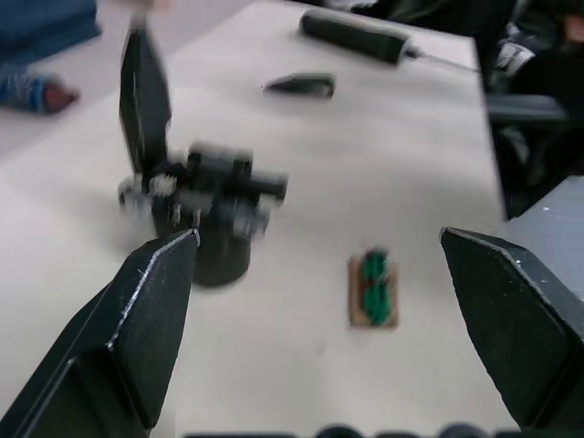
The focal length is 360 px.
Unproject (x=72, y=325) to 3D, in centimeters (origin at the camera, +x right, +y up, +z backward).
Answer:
(-3.7, -1.9, -6.1)

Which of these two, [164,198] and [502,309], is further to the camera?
[164,198]

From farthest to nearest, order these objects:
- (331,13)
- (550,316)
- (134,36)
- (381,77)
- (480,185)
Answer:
1. (331,13)
2. (381,77)
3. (480,185)
4. (134,36)
5. (550,316)

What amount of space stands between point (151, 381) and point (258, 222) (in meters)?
0.113

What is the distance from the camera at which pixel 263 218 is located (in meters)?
0.180

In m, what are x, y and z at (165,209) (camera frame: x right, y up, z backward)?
(-0.060, 0.003, -0.176)

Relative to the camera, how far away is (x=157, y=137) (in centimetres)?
18.5

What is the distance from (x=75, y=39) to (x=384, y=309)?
46.5 cm

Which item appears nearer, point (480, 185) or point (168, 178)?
point (168, 178)

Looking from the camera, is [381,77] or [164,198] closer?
[164,198]

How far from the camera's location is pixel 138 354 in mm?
64

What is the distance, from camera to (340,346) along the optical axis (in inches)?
7.81

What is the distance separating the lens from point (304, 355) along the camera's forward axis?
0.636 feet

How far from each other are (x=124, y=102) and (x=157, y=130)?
2.5cm

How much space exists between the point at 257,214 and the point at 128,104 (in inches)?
3.05

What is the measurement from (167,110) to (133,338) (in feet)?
0.508

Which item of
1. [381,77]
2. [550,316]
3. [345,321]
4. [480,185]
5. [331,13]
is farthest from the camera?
[331,13]

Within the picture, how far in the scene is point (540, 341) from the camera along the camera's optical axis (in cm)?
6.3

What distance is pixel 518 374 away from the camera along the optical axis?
7.0cm

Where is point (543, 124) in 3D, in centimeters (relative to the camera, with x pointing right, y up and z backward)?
(53.8, 19.1, -74.4)

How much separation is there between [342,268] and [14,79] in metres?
0.336

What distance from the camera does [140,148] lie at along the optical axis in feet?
0.573

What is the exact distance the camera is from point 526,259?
0.237ft
